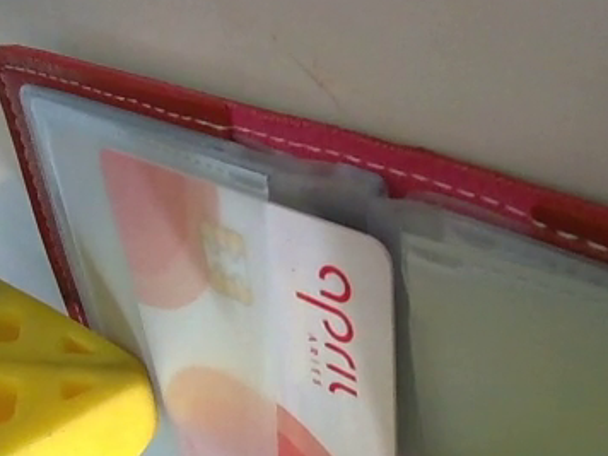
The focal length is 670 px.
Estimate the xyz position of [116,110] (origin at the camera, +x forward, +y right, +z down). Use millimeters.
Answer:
(105, -28, -18)

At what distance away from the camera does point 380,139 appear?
0.08 metres

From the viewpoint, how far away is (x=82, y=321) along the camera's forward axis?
0.14 meters

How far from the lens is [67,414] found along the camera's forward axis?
0.364ft

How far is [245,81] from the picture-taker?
0.290 feet

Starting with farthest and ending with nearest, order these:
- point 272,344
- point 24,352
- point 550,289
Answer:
point 24,352 → point 272,344 → point 550,289

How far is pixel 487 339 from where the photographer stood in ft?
0.24

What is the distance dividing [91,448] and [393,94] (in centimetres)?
8.2

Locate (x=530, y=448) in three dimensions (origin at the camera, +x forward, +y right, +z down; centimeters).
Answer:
(7.4, 2.6, 2.5)

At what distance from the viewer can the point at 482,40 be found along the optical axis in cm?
6.3

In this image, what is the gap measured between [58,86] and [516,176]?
8.1 cm

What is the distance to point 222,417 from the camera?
0.11m

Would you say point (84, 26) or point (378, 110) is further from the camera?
point (84, 26)

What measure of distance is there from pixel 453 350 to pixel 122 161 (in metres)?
0.06

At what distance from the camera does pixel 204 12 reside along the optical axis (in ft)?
0.29

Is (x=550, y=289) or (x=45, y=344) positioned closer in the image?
(x=550, y=289)

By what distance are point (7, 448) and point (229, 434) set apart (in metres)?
0.03

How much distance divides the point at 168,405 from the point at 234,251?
4.7 centimetres

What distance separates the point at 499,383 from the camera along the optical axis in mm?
73

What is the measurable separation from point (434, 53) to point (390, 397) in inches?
1.63

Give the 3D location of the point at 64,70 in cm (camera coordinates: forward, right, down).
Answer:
(11.4, -3.9, -2.6)

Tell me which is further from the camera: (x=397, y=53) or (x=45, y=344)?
(x=45, y=344)

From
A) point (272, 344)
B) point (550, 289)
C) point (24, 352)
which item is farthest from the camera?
point (24, 352)
